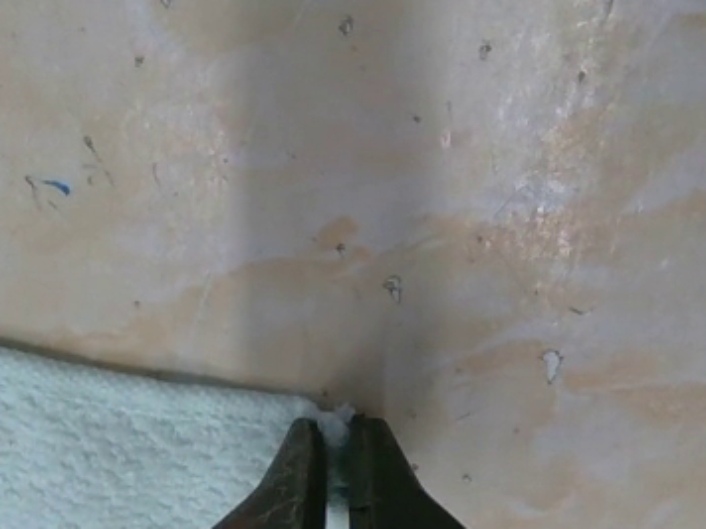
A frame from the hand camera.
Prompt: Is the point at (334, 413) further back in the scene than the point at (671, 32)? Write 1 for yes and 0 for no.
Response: 1

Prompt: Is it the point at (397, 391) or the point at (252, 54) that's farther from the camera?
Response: the point at (397, 391)

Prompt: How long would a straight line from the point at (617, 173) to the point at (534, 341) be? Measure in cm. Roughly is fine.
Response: 3 cm

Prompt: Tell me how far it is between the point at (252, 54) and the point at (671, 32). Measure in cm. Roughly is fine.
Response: 6 cm

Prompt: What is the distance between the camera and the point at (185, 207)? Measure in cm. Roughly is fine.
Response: 13 cm

